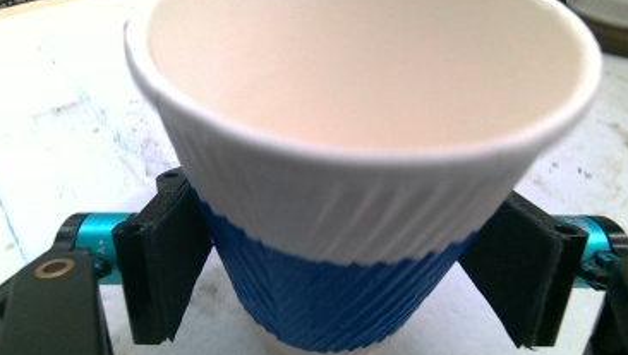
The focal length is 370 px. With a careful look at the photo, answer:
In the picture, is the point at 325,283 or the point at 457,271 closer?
the point at 325,283

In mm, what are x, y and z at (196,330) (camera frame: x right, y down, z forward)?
(-38, 50, 118)

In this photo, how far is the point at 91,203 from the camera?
14.9 cm

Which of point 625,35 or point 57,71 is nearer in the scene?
point 57,71

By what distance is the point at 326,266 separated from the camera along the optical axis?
0.203 ft

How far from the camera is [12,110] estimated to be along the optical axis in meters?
0.186

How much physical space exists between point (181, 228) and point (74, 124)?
5.59 inches

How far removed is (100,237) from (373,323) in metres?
0.058

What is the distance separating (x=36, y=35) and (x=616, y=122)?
0.352m

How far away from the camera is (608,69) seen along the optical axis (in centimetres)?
24.2

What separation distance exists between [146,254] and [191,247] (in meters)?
0.017

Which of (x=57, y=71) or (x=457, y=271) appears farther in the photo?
(x=57, y=71)

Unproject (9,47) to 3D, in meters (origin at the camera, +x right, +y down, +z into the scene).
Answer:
(-0.194, -0.083, 0.227)

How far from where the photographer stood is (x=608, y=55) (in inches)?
9.97

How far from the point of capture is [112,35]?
0.243m

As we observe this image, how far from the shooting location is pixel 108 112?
189 millimetres

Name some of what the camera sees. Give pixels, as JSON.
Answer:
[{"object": "paper cup", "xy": [361, 192]}]

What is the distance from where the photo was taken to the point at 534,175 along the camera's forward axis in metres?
0.175
